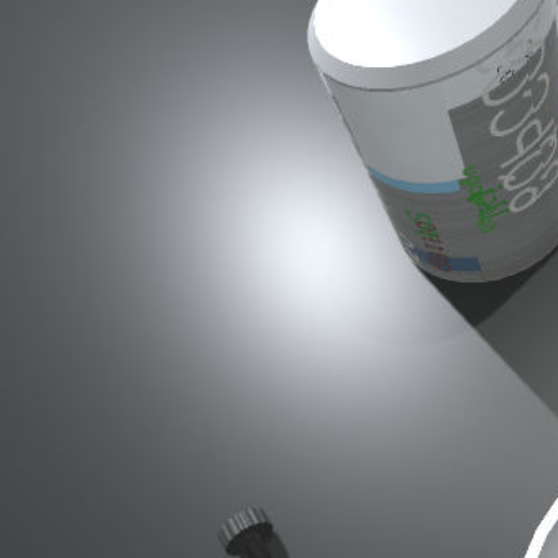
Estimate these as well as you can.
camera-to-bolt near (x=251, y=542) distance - 0.240 m
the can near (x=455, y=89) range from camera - 0.194 m
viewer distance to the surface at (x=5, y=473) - 0.325 m
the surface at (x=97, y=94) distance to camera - 0.469 m
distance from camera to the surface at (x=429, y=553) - 0.225 m
